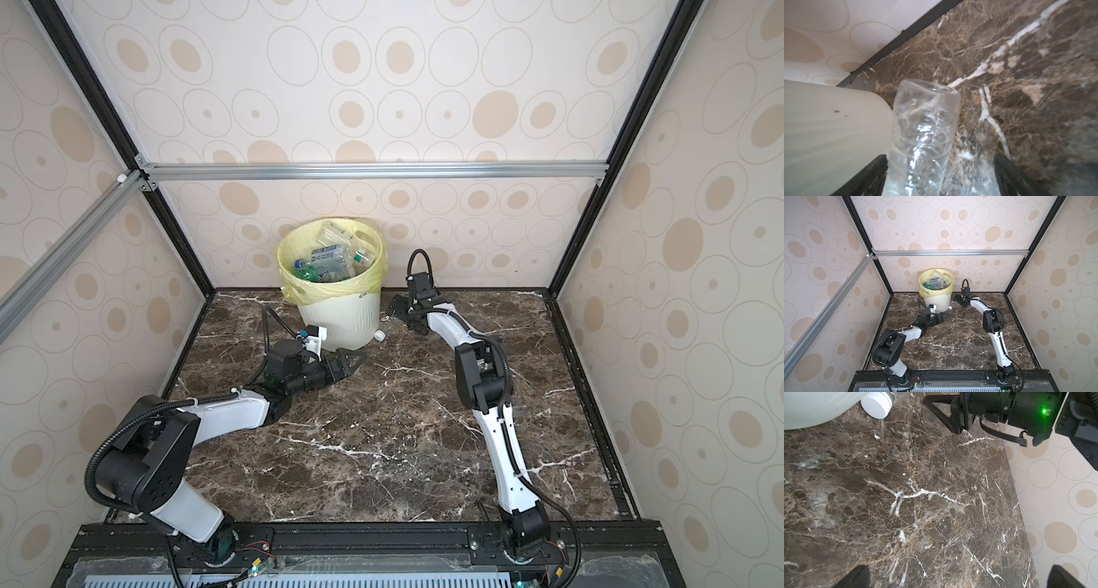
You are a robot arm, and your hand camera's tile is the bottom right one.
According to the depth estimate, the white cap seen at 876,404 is 21.1 cm from the camera.
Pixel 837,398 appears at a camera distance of 13.4 cm.
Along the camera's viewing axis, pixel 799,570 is 15.7 cm out.
